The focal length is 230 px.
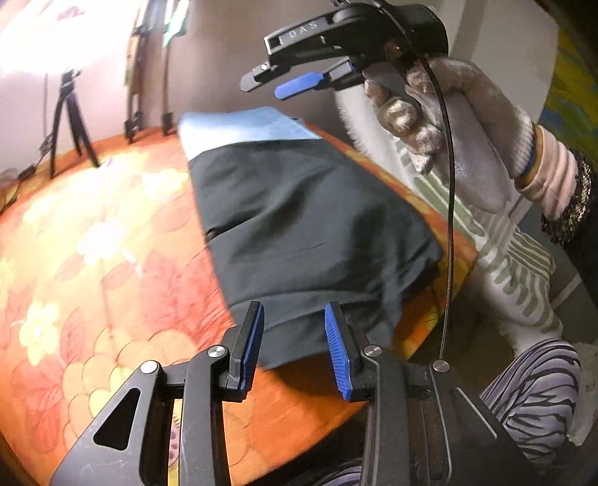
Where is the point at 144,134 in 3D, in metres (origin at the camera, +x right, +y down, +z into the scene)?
(-0.319, -0.238, 0.362)

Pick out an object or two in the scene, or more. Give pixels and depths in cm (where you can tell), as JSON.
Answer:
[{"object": "orange flowered table", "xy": [93, 261]}, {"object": "dark green pants", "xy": [310, 224], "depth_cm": 22.3}, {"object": "green striped white blanket", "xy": [504, 261]}]

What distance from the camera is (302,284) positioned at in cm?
17.3

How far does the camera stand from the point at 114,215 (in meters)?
0.20

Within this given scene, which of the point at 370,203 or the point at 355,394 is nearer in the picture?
the point at 355,394

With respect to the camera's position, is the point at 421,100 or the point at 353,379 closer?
the point at 353,379

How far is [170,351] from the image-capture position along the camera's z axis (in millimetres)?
139

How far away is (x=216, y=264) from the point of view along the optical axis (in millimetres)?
185

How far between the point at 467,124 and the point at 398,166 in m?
0.42

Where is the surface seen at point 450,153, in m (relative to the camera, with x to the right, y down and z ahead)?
(0.107, -0.065, 0.124)

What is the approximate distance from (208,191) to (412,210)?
241 millimetres

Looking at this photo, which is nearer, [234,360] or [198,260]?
[234,360]

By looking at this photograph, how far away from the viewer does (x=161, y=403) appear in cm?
5.1

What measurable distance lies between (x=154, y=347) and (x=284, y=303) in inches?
4.21

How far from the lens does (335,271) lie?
0.18 meters

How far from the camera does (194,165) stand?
25.8 centimetres

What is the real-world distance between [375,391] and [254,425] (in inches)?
4.21

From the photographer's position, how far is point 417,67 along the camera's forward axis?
11.3 cm
